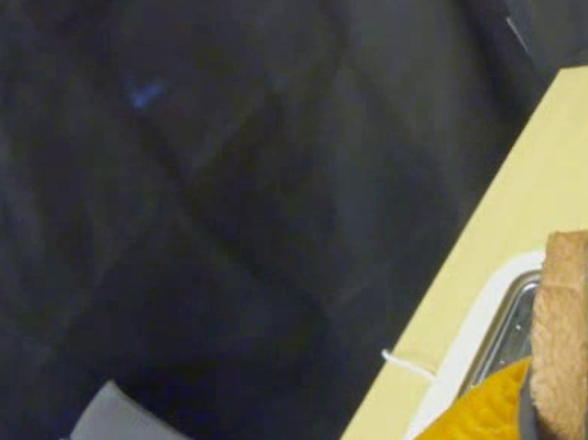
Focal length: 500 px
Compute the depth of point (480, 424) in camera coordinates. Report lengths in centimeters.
10.1 cm
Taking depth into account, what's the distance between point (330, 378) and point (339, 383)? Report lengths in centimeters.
2.2 cm
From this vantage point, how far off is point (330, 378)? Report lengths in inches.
33.9 in
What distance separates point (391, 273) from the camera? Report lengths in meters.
0.848 m
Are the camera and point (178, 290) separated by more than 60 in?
No
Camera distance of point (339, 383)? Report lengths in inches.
34.2 in
